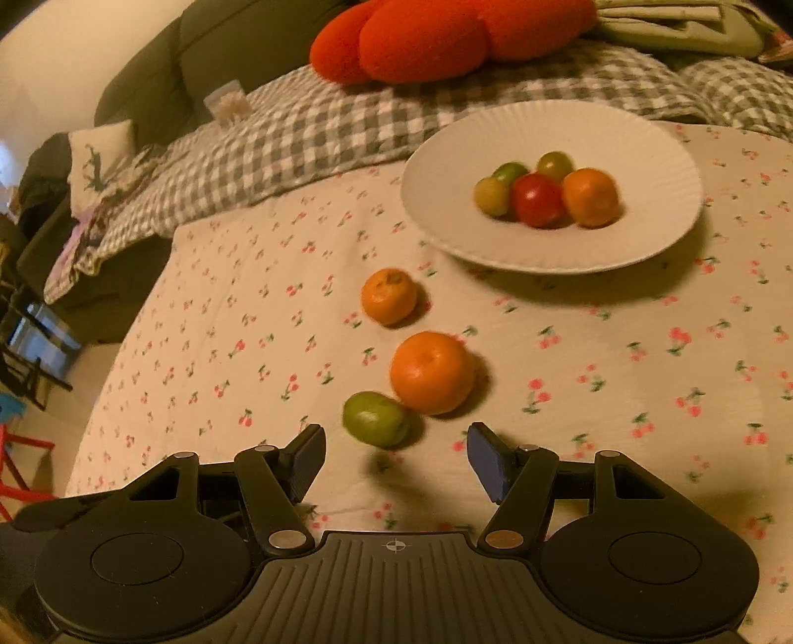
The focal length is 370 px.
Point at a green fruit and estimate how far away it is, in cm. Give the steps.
Location: (376, 419)
Endpoints: (343, 404), (410, 436)
Size in pixels = √((410 - 343)² + (436 - 404)²) = 74 px
Physical size ≈ 3.7 cm
Distance = focal length · physical size / size in pixels = 370 · 3.7 / 74 = 18.5 cm
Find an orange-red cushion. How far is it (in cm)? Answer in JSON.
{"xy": [422, 39], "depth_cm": 25.0}
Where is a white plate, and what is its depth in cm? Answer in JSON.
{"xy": [446, 218], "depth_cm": 22.8}
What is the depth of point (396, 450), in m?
0.18
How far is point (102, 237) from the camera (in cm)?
63.7
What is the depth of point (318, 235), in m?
0.31
